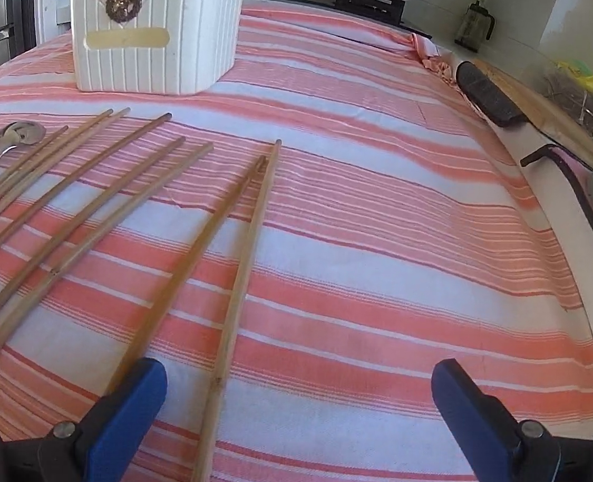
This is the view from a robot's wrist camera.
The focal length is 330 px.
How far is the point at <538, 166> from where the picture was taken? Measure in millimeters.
241 mm

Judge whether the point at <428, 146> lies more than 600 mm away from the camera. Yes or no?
No

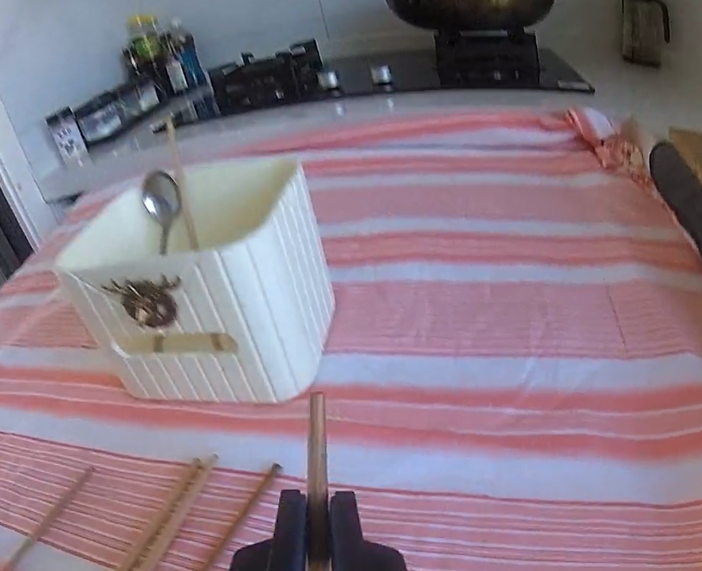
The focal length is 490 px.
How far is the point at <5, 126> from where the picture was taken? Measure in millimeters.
731 mm

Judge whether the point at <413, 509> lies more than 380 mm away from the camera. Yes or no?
No

